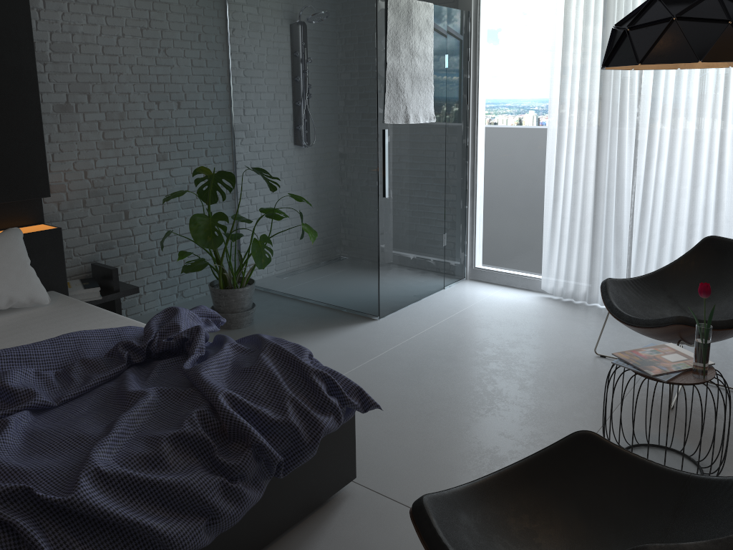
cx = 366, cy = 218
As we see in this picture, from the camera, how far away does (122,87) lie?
412 centimetres

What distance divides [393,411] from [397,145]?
6.05 feet

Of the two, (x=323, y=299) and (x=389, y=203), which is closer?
(x=389, y=203)

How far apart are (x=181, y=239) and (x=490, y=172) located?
94.8 inches

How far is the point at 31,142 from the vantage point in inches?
139

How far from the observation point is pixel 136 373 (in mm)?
2241

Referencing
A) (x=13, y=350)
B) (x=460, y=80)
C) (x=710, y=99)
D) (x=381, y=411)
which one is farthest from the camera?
(x=460, y=80)

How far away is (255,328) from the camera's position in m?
4.14

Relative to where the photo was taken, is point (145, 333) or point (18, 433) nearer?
point (18, 433)

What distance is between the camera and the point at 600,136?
4.25 metres

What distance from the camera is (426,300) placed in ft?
15.3

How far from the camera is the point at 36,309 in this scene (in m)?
3.23

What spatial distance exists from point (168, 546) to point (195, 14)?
12.4 feet

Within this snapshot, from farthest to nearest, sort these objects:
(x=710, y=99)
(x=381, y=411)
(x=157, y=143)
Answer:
(x=157, y=143) → (x=710, y=99) → (x=381, y=411)

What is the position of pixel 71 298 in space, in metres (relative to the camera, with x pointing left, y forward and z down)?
(1.58, 3.38, 0.43)

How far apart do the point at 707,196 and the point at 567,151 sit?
93 centimetres

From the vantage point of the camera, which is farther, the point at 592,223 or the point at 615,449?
the point at 592,223

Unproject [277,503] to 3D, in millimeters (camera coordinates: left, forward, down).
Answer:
(295, 2095, 942)

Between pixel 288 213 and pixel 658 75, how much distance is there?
2.65 m

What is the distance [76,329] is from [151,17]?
7.45ft

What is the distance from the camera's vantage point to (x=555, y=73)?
440 centimetres

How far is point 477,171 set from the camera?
4.99 meters

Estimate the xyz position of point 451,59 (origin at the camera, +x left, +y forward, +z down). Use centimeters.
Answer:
(-62, 464, -117)
